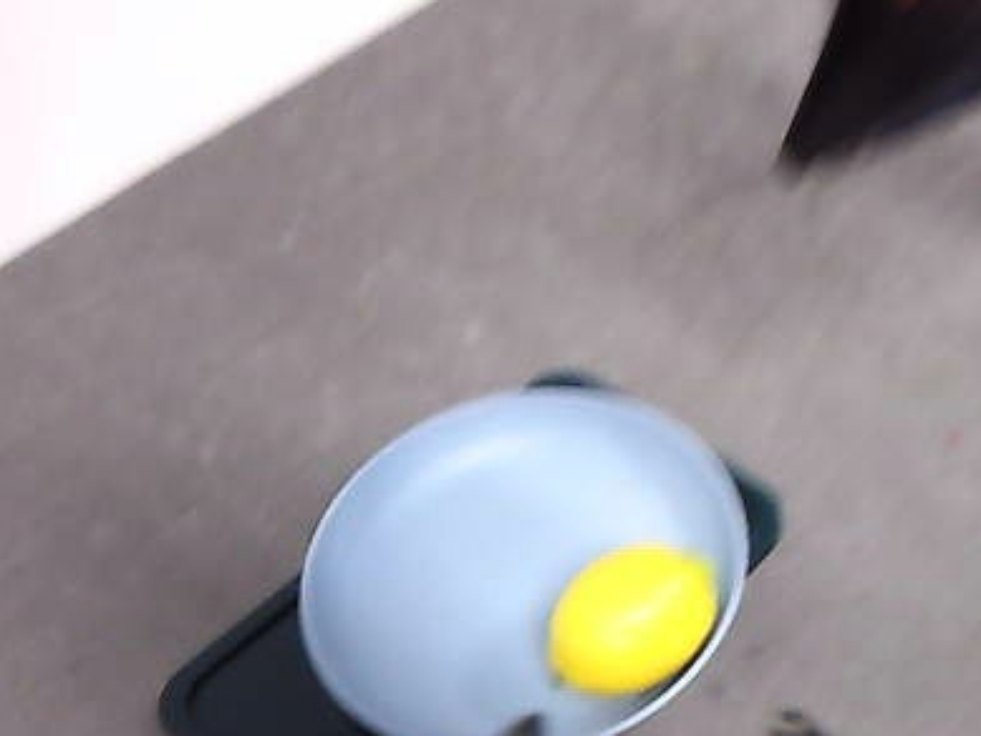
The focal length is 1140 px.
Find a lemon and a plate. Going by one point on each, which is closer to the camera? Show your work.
Lemon: pixel (634, 618), depth ≈ 47.5 cm
Plate: pixel (442, 570), depth ≈ 55.8 cm
Depths: 47.5 < 55.8
Closer to the camera: lemon
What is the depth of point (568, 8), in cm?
86.8
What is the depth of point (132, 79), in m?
0.72
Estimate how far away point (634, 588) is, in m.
0.48
